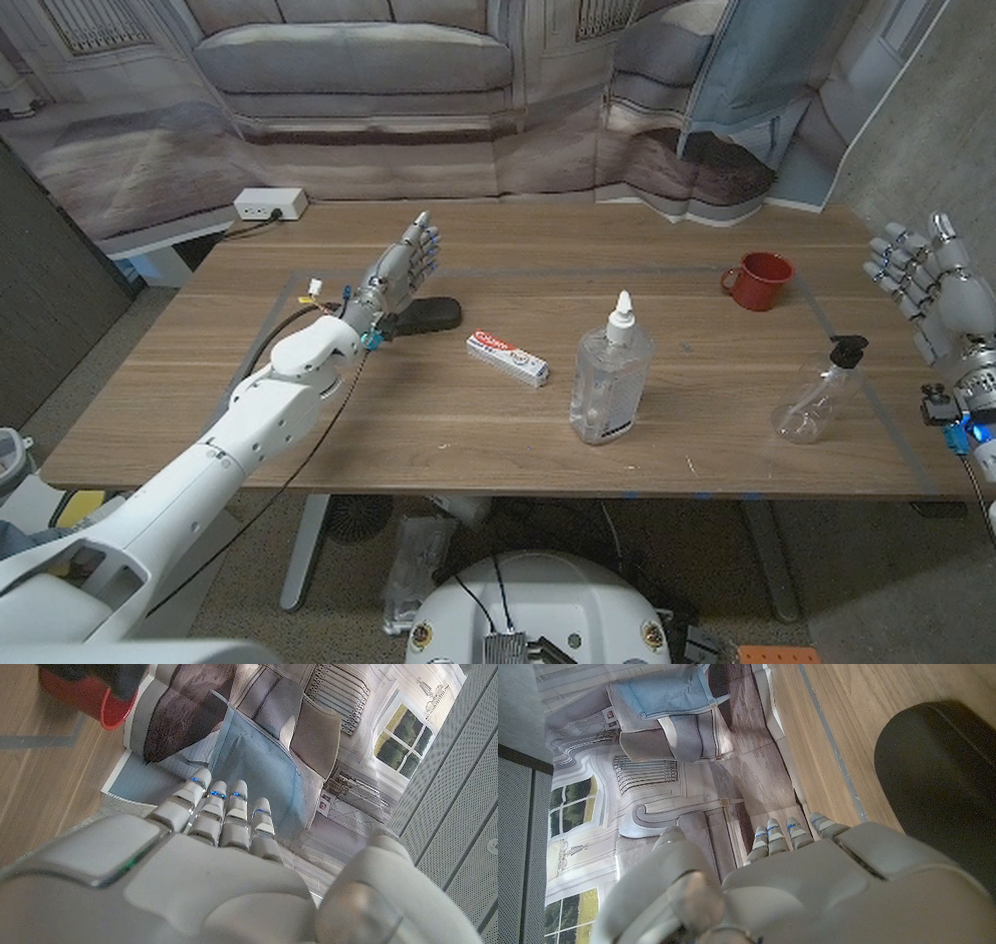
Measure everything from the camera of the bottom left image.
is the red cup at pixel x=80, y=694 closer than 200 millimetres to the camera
No
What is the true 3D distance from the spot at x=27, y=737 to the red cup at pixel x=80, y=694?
About 101 millimetres apart.
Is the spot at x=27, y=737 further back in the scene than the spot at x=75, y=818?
No
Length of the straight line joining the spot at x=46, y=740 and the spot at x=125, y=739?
Approximately 270 millimetres.
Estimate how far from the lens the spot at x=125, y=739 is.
Around 635 millimetres.
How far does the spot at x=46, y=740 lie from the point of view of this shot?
The spot at x=46, y=740 sits about 376 millimetres away.
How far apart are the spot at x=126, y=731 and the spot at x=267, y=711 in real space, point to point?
About 387 millimetres apart.
